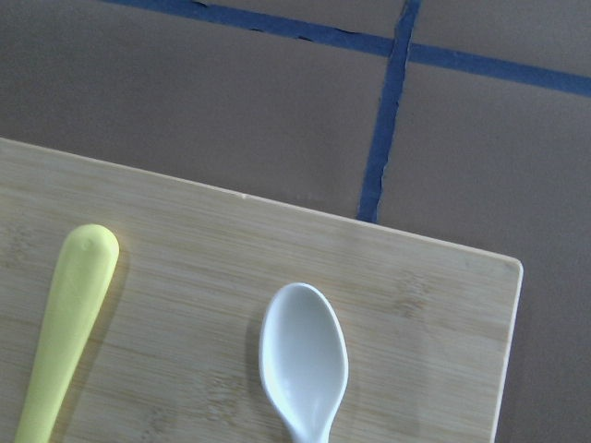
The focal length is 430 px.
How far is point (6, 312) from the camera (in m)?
0.18
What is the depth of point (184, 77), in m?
0.21
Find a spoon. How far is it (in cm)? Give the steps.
Position in the image: (302, 351)
Edge pixels: (259, 363), (347, 363)
Apparent size = 347 - 259 = 88 px
Physical size ≈ 3.5 cm
Distance = focal length * physical size / apparent size = 430 * 3.5 / 88 = 17.1 cm
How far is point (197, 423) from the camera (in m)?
0.17
